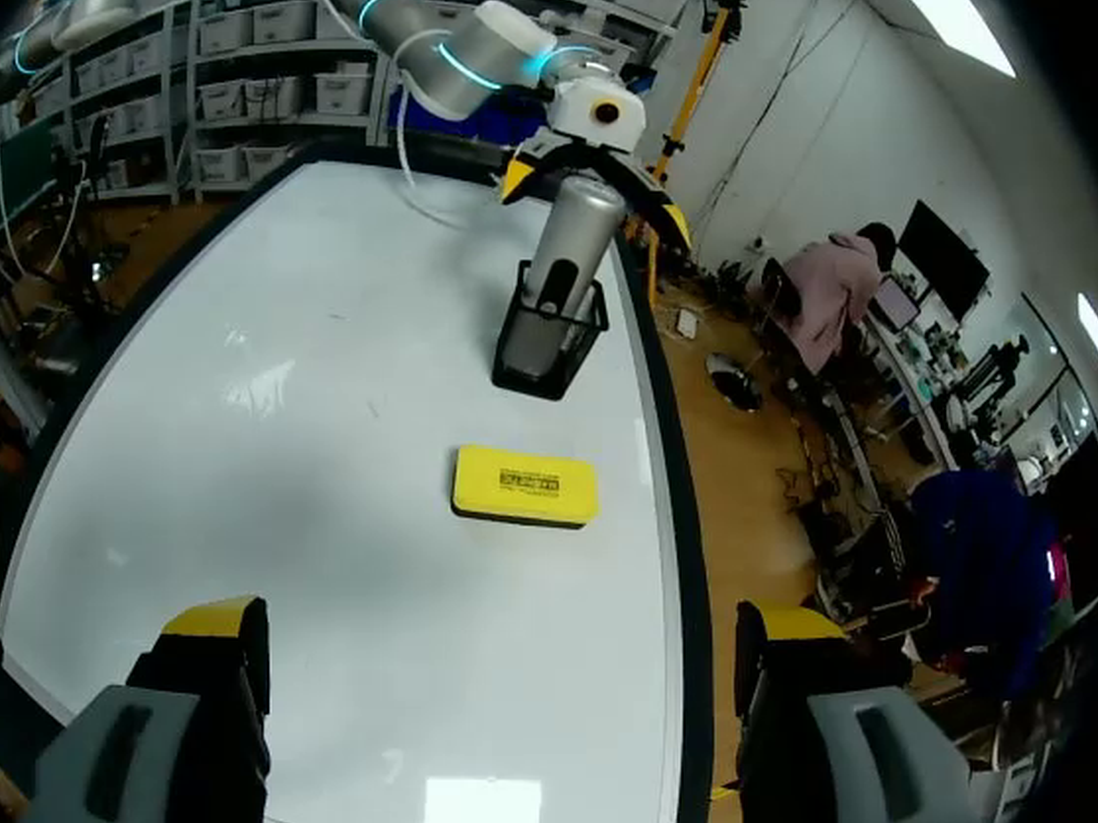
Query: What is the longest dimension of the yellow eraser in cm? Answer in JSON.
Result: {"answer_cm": 10.8}
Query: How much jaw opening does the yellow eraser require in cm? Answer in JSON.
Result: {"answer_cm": 5.2}
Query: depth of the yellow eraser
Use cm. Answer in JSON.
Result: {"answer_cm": 29.8}
